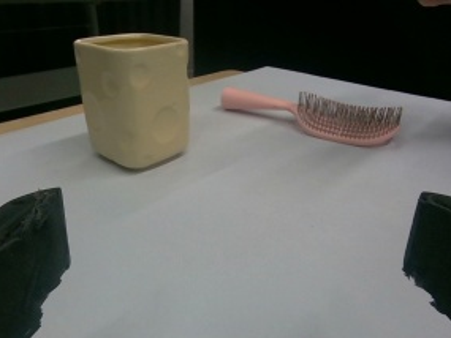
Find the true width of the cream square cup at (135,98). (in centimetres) 9.8
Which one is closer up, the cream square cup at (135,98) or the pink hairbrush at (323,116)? cream square cup
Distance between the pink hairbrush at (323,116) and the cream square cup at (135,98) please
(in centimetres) 24.6
